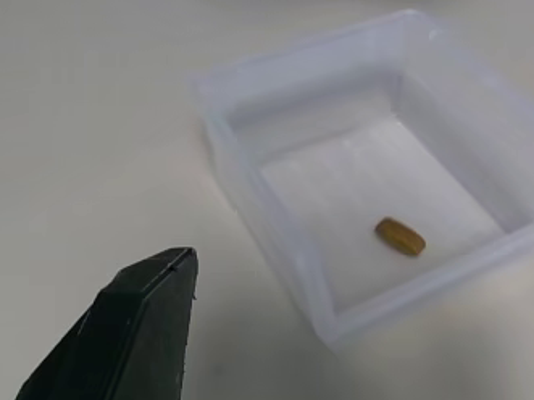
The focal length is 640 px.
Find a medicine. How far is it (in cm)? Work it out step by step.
Pixel: (397, 234)
Opposite edges: (379, 223), (421, 251)
Apparent size = √((421 - 379)² + (251 - 223)²) = 50 px
Real size ≈ 1.8 cm
Distance from the camera = focal length × real size / apparent size = 640 × 1.8 / 50 = 23.0 cm
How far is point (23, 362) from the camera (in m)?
0.193
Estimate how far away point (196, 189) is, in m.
0.247
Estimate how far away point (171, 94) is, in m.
0.288
